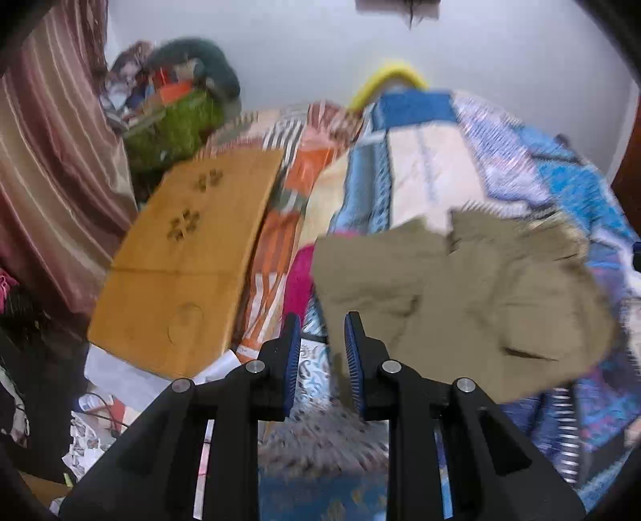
A straight line from the khaki pants at (461, 297) to the patchwork bedspread at (417, 168) would be 0.275m long.
A straight line from the surface at (329, 211) to the wooden lap table at (188, 257) would be 0.240m long.
A straight line from the surface at (497, 167) to the surface at (439, 396) would be 0.464m long.
A straight line from the surface at (339, 227) to the surface at (302, 289) would be 0.104m long.
A straight line from the surface at (469, 275) to the surface at (384, 236) would be 0.095m long.
Measured from the camera, the surface at (497, 167) is 0.351m away.
The camera sees the surface at (384, 236) at a depth of 0.244m.
Comparing the surface at (469, 275) with the patchwork bedspread at (417, 168), the nearer to the camera is the surface at (469, 275).
